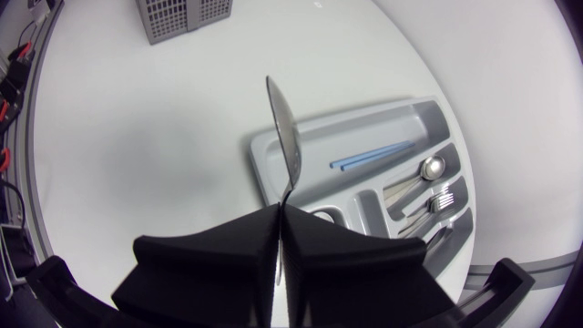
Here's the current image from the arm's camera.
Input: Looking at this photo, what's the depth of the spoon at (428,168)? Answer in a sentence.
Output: It's about 302 millimeters away.
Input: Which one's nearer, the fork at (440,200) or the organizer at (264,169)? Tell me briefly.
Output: The organizer, by the look of it.
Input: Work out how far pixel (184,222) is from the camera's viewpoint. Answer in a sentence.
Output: The camera is 195 millimeters from pixel (184,222).
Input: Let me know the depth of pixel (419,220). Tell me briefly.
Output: Somewhere near 280 millimeters.
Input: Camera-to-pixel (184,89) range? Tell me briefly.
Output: Estimated at 235 millimeters.
